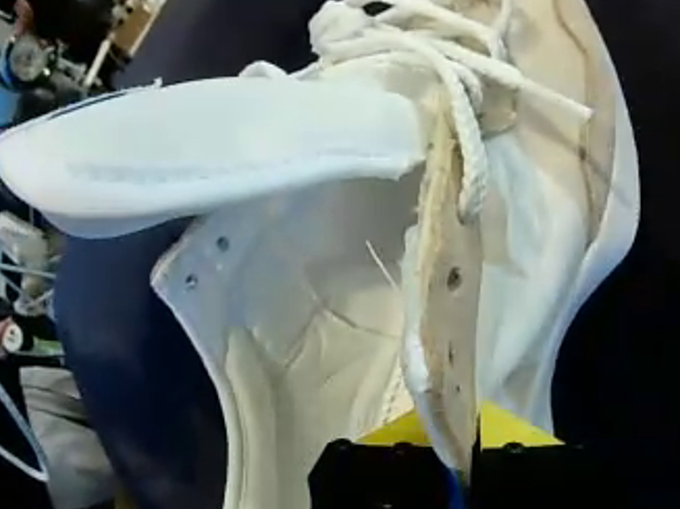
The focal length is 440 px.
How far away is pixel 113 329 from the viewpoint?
20.69 inches

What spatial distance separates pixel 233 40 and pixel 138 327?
33.7cm

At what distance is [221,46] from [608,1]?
41.1 cm

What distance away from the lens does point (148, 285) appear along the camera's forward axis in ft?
1.522

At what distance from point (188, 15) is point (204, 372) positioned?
1.647 ft

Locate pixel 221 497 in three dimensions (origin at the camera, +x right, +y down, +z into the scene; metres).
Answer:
(-0.122, 0.217, 0.349)

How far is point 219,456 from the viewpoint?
0.353 metres

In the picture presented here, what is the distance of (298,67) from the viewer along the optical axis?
0.360 meters

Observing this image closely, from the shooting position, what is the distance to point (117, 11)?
1.721 m

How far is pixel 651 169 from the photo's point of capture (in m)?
0.176

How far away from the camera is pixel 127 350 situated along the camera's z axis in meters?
0.488

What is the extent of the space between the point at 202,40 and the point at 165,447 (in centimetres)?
47.5

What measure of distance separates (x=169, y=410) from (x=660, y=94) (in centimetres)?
48.9

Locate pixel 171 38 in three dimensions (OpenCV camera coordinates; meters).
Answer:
(-0.279, -0.316, 0.582)

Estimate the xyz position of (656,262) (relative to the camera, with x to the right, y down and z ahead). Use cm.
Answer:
(15.0, 0.5, 17.0)

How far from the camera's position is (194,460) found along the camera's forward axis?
379mm

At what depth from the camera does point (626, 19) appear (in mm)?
190

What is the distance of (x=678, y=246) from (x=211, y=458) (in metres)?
0.395
